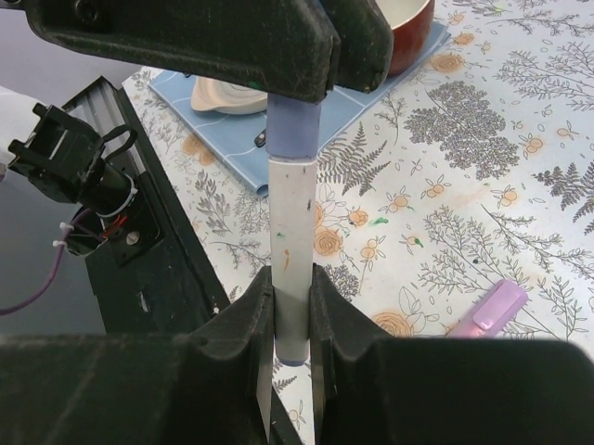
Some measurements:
How far is point x=459, y=121 from where the picture was taken? No need to be exact. Reply in plain English. Answer: Looks like 37 centimeters.
How far is point x=24, y=201 from where the picture was taken? No need to be exact. Reply in plain English. Answer: Looks like 59 centimeters.
How far is point x=118, y=408 from where the picture was taken? No need to be exact. Reply in plain English. Answer: Looks like 3 centimeters.
How far is point x=196, y=29 from where the picture was taken? No need to be exact. Reply in plain English. Answer: Looks like 8 centimeters.
How far is point x=175, y=116 from where the picture was taken? No need to be exact. Reply in plain English. Answer: Looks like 54 centimeters.
How far is point x=543, y=145 from where the picture was taken? No need to be exact. Reply in plain English. Answer: Looks like 33 centimeters.
Work out how far point x=187, y=123 is from the camera's viewpoint. No need to be exact. Reply in plain English. Answer: Roughly 50 centimeters.
